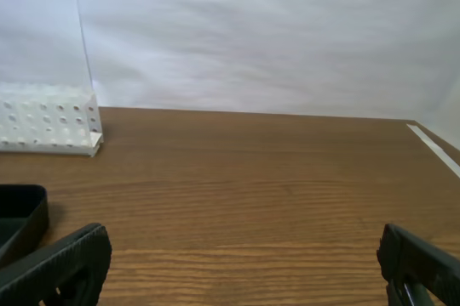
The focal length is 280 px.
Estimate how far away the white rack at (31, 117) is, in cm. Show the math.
True span ≈ 10.1 cm
Edge pixels: (35, 151), (38, 84)
Apparent span = sqrt((38 - 35)^2 + (151 - 84)^2) = 67 px
Depth = focal length * true span / apparent span = 280 * 10.1 / 67 = 42.2 cm
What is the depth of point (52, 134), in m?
0.41
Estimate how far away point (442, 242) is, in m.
0.35
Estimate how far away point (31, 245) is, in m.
0.26
